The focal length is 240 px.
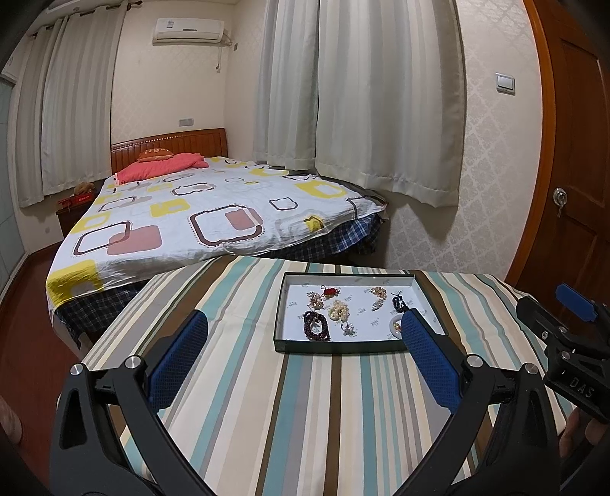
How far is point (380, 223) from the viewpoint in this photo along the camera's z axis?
1203 millimetres

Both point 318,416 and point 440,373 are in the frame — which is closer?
point 440,373

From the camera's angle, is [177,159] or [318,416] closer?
[318,416]

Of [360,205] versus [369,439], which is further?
[360,205]

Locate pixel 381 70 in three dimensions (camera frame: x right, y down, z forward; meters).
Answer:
(0.352, -0.817, 0.826)

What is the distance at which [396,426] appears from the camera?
0.245m

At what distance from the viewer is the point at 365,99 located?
2.991ft

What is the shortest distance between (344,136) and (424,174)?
472 millimetres

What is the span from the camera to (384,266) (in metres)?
1.284

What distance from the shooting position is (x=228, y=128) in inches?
93.59

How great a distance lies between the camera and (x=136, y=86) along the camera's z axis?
1.520m

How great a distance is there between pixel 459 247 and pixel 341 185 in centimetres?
70.6

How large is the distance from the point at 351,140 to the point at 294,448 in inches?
47.27

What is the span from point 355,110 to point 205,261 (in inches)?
37.64

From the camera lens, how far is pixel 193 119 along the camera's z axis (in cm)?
215.8

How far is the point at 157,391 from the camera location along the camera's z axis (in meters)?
0.058

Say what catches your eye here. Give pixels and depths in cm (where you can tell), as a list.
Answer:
- bed (198, 217): 79.5 cm
- dark-rimmed shallow tray (336, 346): 36.6 cm
- red knot charm (330, 292): 52.2 cm
- dark red bead bracelet (316, 331)
- striped cloth (289, 419): 26.4 cm

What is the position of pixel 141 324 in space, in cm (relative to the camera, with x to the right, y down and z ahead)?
(-34.6, 16.5, 38.9)
